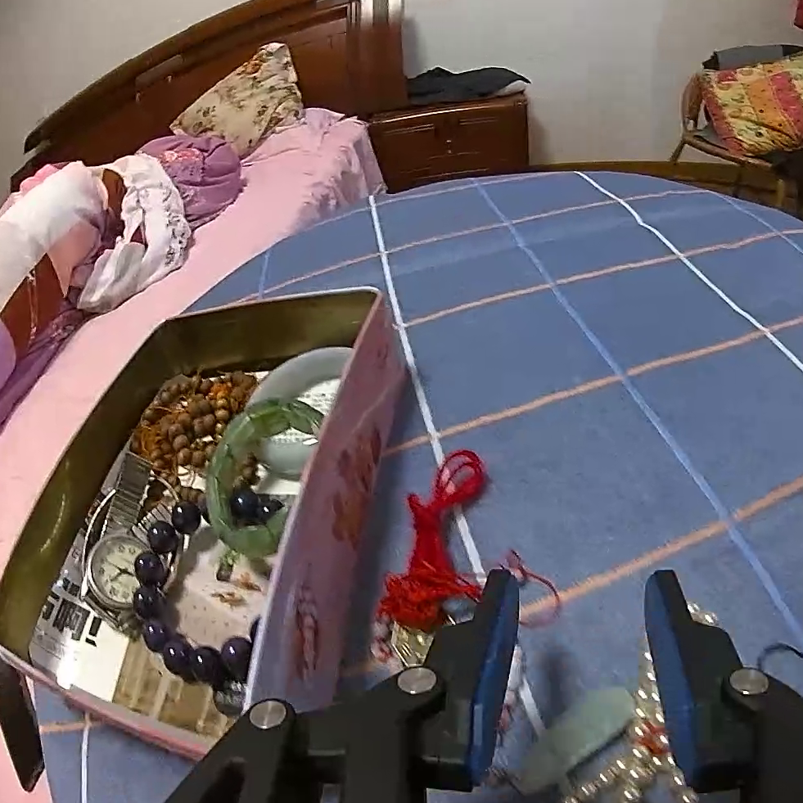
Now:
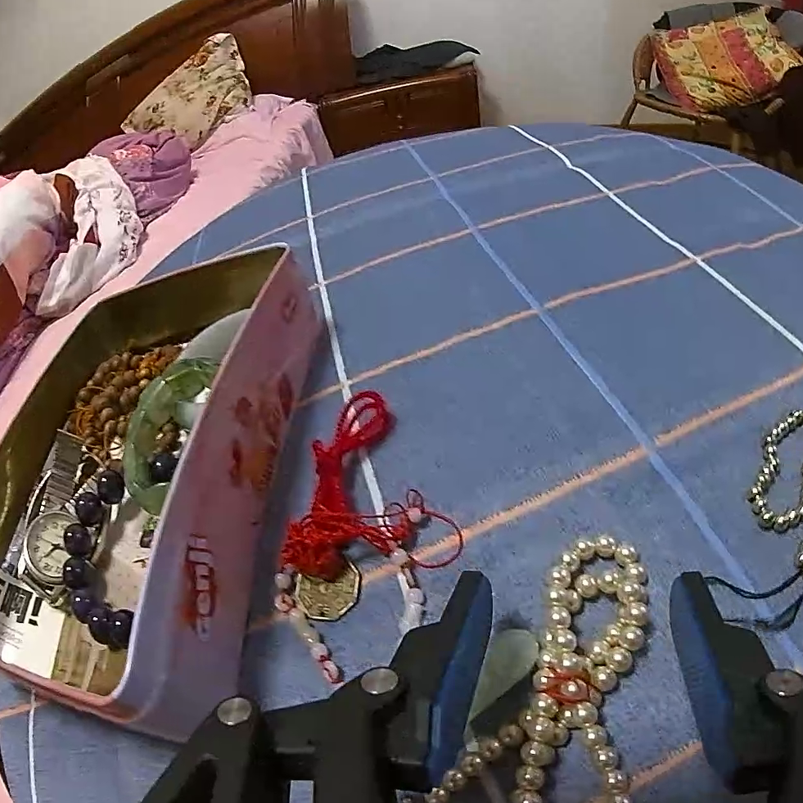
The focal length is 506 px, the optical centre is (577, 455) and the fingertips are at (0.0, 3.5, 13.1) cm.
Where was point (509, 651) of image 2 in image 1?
[606, 706]
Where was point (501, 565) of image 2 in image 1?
[597, 627]
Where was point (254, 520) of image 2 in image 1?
[350, 570]
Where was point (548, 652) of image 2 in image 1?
[642, 708]
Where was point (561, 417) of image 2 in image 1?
[647, 486]
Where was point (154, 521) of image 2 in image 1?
[232, 556]
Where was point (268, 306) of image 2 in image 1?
[364, 354]
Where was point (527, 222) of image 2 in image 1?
[604, 280]
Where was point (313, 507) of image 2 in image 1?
[412, 562]
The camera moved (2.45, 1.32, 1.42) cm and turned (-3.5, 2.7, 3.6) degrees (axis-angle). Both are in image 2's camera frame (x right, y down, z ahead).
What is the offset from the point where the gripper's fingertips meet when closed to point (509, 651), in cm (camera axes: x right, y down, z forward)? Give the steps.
Match in image 1: (606, 706)
Lens distortion: too large to triangulate
Depth by eye ≈ 12.8 cm
Right of the camera ≈ -1.8 cm
Down from the camera ≈ 5.3 cm
From the fingertips = (right, down, depth) - fingertips = (-1.8, 5.3, 12.8) - (0.0, 3.5, 13.1) = (-1.8, 1.8, -0.3) cm
Between the fingers? maybe
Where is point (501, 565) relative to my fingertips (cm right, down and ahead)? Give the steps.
Match in image 1: (597, 627)
Lens distortion: small
Corrected for the turn = (597, 627) rotated by (3.5, -2.7, -3.6) degrees = (583, 592)
Shift in x = 583 - 501 = 82 px
Pixels from centre = 583 - 577 = 6 px
Depth = (focal length * move right - pixels from centre * move ahead) / shift = (506 * 2.45 - 6 * 1.42) / 82 = (1239.7 - 8.52) / 82 = 1231.18 / 82 = 15.0 cm
Right of the camera = (x - centre x) * depth / focal length = (501 - 577) * 15.0 / 506 = -2.3 cm
Down from the camera = (y - centre y) * depth / focal length = (565 - 455) * 15.0 / 506 = 3.3 cm
From the fingertips = (right, down, depth) - fingertips = (-2.3, 3.3, 15.0) - (0.0, 3.5, 13.1) = (-2.3, -0.2, 1.9) cm
Between the fingers? no
